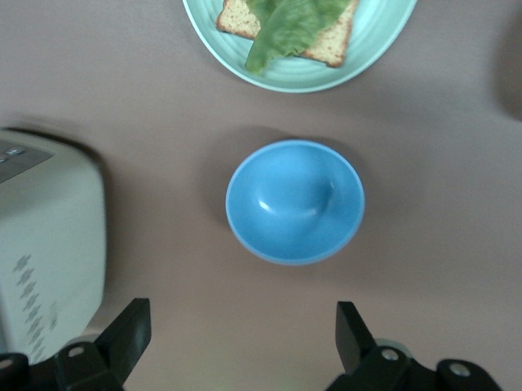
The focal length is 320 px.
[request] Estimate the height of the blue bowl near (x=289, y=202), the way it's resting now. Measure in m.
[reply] 0.050 meters.
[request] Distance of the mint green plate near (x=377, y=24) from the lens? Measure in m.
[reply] 0.276 meters.
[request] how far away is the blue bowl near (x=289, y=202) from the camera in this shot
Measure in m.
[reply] 0.367 meters.
